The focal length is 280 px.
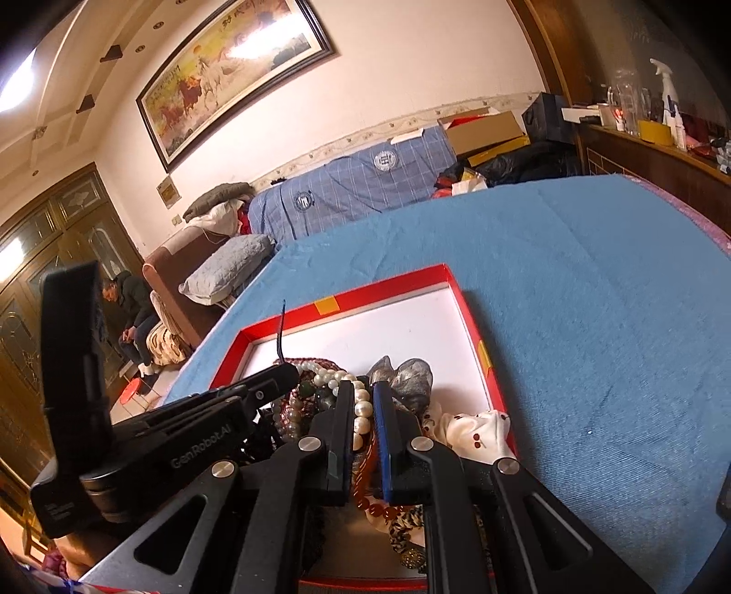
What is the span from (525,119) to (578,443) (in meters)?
1.711

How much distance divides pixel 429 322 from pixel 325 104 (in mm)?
1804

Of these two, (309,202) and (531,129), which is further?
(309,202)

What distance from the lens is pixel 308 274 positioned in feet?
1.538

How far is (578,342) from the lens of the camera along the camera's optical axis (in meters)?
0.173

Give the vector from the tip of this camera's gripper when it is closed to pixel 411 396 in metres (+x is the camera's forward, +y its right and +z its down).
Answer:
(0.016, 0.027, 0.007)

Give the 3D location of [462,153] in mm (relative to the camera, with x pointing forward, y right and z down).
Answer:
(996, 437, -695)

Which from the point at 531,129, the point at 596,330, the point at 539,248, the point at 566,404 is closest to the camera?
the point at 566,404

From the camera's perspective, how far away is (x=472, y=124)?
3.020 feet

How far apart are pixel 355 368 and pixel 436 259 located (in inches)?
7.40

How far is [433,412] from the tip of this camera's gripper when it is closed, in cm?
4.8

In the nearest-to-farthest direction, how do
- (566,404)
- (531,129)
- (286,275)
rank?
(566,404)
(286,275)
(531,129)

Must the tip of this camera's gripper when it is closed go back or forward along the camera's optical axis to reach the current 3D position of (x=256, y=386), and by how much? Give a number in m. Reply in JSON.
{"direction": "forward", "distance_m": 0.020}

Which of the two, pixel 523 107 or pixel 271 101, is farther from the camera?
pixel 271 101

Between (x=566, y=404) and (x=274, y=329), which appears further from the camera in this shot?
(x=274, y=329)

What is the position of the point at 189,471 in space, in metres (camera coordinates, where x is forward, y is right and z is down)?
(0.075, -0.061, 0.056)

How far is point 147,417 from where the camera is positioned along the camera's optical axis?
122 mm

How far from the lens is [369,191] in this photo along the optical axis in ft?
4.742

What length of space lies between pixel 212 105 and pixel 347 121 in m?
1.142

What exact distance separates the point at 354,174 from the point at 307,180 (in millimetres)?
342

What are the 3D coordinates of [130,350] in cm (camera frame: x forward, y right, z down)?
(214.1, -234.5, 35.4)

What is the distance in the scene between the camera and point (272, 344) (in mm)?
329

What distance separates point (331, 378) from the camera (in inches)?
6.78

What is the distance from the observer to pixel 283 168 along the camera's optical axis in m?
1.773

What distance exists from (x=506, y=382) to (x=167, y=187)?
3.069 meters

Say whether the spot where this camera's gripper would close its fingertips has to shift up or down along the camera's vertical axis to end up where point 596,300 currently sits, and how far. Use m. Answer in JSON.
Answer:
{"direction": "up", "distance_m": 0.050}

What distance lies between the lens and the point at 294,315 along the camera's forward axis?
0.319m
